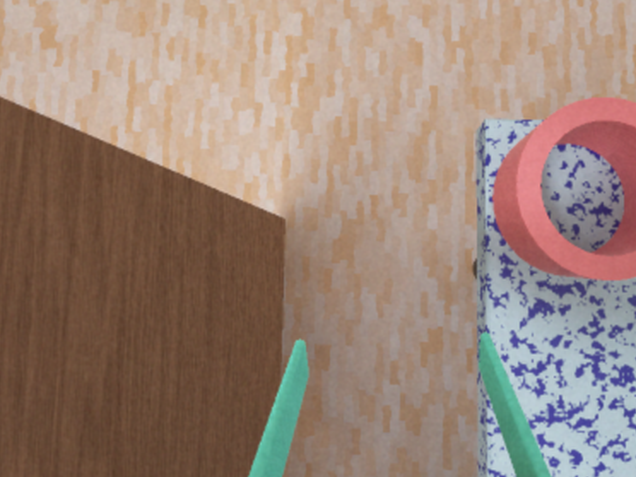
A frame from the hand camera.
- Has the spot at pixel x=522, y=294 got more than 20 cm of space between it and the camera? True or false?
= true
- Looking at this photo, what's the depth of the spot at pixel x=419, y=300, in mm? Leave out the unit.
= 1084
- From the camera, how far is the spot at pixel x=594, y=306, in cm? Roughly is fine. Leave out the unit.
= 24
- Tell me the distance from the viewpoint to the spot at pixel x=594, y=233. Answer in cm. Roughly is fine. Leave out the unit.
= 25
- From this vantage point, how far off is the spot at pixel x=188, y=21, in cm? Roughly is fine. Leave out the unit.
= 122
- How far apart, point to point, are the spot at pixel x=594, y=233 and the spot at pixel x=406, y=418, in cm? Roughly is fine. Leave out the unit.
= 96
